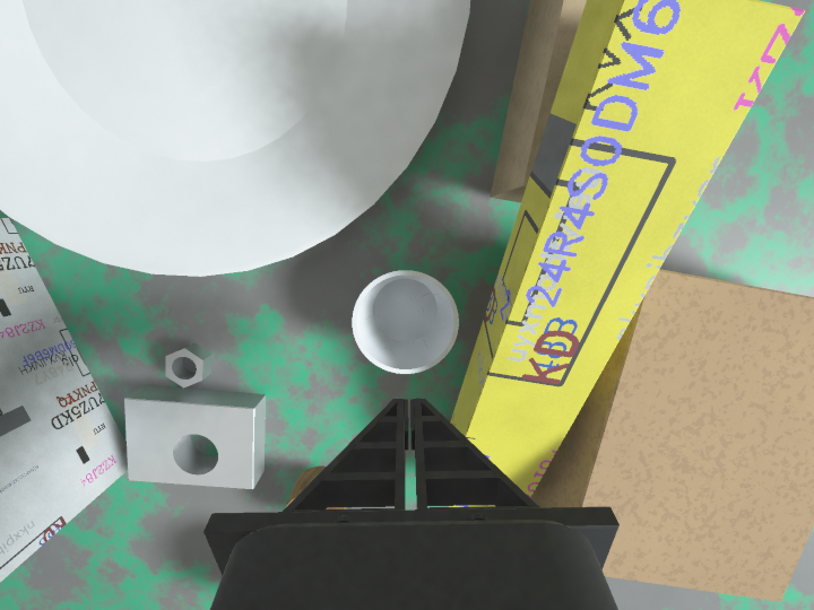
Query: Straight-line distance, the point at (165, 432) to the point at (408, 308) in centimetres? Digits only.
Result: 14.2
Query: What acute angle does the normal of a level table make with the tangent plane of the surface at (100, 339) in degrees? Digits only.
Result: 90
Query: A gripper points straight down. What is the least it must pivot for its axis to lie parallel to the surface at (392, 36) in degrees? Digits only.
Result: 67
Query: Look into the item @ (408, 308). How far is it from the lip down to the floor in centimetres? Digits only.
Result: 2.8
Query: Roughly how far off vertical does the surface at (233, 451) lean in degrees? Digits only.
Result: 90
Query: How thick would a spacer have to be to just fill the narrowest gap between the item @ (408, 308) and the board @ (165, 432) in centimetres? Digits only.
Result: 7.0
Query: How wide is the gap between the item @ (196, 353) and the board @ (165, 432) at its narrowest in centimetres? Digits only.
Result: 0.5
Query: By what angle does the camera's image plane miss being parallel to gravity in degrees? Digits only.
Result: 79
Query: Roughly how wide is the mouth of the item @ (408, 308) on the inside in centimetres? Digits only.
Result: 4.4
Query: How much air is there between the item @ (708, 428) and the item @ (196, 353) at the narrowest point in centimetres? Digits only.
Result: 18.6
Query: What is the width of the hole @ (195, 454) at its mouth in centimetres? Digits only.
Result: 2.4
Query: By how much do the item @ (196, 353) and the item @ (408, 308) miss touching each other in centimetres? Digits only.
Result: 8.8
